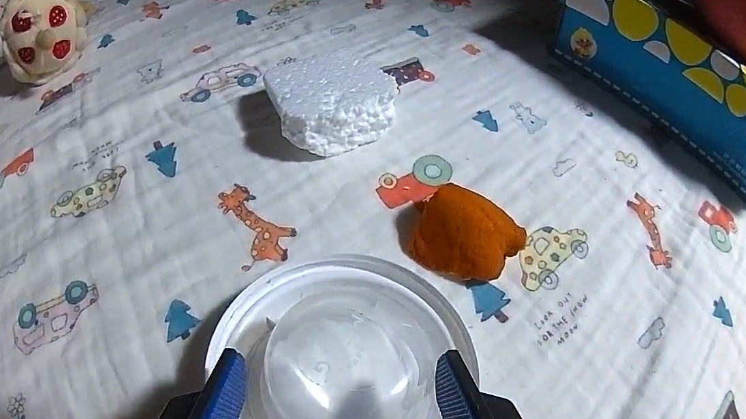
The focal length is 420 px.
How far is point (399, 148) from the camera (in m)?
0.219
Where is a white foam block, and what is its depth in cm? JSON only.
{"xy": [332, 99], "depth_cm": 20.1}
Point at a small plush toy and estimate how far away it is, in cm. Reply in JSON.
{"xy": [464, 238], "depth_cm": 17.1}
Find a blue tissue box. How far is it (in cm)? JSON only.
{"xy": [623, 28], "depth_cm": 21.1}
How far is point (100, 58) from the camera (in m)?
0.280
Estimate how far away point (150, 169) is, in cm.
21.2
